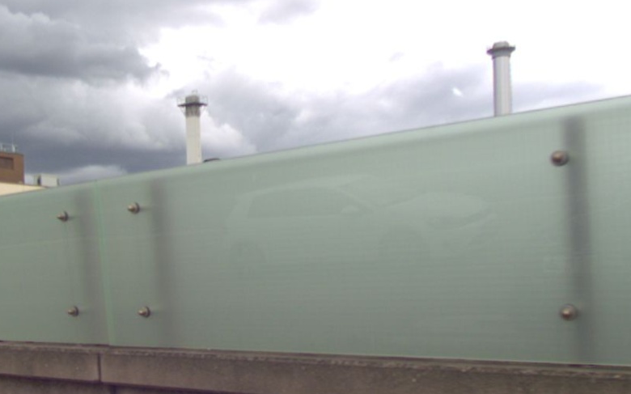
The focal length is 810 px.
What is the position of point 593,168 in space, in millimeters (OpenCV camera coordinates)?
(1062, -92, 3438)

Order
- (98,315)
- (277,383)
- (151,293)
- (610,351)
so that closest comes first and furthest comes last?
(610,351), (277,383), (151,293), (98,315)

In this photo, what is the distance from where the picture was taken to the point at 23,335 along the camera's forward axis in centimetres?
531

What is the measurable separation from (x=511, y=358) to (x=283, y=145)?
1.44 metres

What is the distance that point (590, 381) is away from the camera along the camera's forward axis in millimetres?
3263

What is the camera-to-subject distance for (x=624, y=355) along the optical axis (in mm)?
3341

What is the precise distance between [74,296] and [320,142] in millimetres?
2081

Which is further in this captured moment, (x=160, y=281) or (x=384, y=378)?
(x=160, y=281)

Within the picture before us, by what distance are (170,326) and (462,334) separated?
1783mm

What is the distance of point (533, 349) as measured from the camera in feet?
11.7

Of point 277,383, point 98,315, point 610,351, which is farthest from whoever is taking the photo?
point 98,315

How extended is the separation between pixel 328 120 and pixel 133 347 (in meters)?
1.73

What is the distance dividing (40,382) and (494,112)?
11.0 ft

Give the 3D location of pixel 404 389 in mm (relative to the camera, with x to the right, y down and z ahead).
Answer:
(389, 837, 3652)

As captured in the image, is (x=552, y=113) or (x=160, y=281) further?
(x=160, y=281)

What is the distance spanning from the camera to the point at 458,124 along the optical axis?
12.2 ft

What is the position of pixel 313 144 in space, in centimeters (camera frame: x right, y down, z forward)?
(-3, -24, 403)

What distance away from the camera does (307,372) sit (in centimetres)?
391

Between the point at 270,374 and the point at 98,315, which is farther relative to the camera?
the point at 98,315

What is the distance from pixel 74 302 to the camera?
5042 millimetres

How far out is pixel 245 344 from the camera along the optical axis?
437cm

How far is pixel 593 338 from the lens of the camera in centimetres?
345

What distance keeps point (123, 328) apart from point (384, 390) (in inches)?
71.8
